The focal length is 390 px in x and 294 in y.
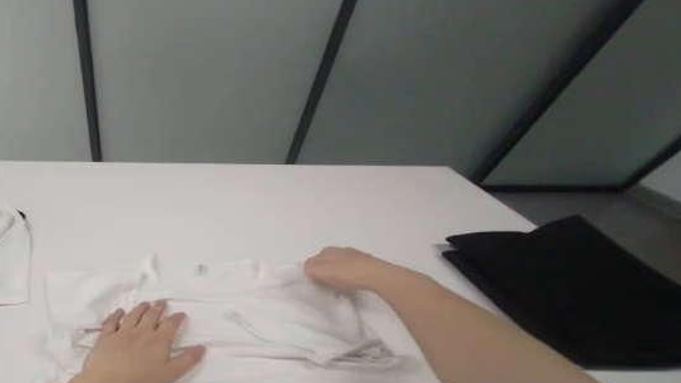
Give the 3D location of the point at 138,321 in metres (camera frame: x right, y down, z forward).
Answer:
(-0.198, 0.179, 0.370)

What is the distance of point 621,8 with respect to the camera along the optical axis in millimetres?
2289

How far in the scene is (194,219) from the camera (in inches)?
25.86

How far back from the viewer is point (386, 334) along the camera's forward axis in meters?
0.495

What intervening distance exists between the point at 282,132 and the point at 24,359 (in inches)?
75.39

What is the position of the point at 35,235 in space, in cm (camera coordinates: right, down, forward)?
(-43.8, 6.4, 48.9)

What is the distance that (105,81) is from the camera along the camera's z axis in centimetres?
167.4

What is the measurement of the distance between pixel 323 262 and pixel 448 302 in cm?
15.7

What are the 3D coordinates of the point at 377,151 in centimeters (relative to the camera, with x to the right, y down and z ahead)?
(14.8, -24.8, 234.8)

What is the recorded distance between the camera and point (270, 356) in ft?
1.315

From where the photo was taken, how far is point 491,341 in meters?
0.354

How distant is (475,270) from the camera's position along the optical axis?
688 mm

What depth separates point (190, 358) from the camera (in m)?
0.352

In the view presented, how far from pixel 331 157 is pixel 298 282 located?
1.823m

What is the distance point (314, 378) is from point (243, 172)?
62.0cm

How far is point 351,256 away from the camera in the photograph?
0.532m
